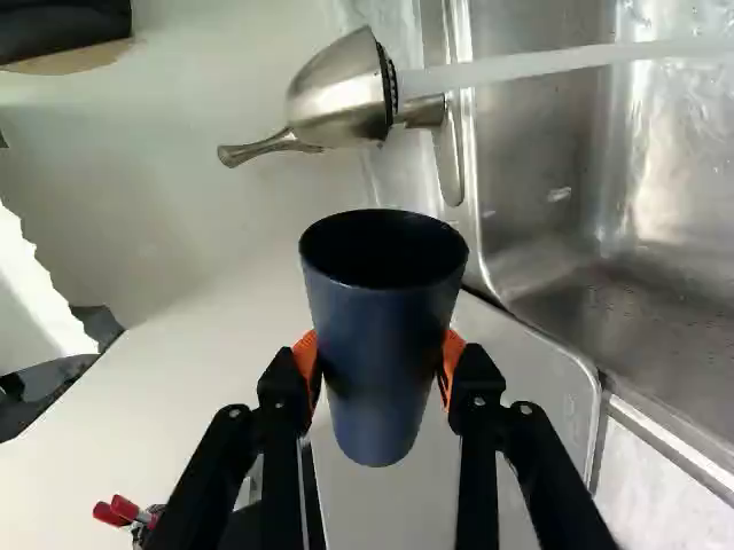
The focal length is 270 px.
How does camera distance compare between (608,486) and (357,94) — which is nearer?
(357,94)

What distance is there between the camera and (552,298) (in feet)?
1.126

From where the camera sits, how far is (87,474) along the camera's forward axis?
1.545 ft

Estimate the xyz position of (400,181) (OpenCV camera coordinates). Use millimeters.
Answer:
(38, -170, 445)

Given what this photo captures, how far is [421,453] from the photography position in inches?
17.26

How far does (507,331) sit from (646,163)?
10.64 inches

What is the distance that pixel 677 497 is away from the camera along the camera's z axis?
222 millimetres

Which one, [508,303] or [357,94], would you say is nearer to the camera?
[357,94]

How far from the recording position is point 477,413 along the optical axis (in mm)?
119

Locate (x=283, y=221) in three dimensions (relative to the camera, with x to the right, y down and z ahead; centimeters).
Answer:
(-14.9, -10.3, 43.7)

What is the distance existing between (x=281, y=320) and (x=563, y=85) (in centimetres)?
52.5

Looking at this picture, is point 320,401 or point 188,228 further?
point 320,401

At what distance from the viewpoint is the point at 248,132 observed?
381 millimetres

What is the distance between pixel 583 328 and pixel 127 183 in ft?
1.920

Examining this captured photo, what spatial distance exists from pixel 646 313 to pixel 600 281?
6.9 centimetres

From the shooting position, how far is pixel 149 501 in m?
0.528

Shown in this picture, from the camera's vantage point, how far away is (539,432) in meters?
0.110
